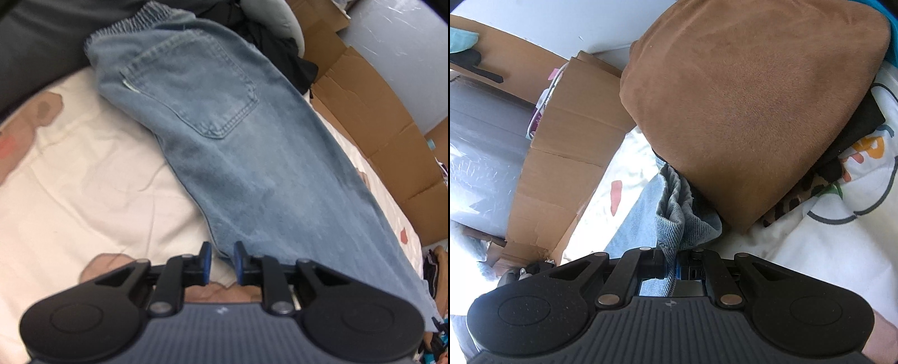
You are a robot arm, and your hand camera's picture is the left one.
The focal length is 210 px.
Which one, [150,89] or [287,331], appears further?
[150,89]

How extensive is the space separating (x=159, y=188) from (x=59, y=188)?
10.3 centimetres

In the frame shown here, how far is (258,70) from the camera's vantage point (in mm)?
265

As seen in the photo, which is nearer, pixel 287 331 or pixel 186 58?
pixel 287 331

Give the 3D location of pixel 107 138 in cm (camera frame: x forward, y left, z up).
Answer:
(18.7, 12.3, 5.5)

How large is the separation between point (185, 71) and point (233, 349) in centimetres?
26.6

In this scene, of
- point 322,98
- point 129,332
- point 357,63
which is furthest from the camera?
point 322,98

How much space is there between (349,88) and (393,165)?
26.8 cm

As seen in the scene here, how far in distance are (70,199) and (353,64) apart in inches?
25.57

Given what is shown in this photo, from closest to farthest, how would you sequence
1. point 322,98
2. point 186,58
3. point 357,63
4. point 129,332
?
point 129,332, point 186,58, point 357,63, point 322,98

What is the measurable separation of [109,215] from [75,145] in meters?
0.086

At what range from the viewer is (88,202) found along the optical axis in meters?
0.156

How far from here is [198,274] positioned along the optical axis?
0.091 meters

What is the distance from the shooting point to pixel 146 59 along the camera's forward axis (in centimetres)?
19.2

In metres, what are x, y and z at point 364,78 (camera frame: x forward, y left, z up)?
(0.400, -0.374, 0.304)

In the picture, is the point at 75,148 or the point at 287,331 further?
the point at 75,148

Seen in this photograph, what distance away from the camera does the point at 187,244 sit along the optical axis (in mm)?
189

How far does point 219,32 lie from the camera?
0.754ft

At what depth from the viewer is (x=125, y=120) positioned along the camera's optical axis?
0.672ft

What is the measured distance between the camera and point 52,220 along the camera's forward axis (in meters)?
0.137

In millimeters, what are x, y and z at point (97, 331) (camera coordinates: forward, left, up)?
(39, 36, -39)

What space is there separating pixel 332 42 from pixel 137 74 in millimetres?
514

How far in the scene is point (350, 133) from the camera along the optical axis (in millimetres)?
512
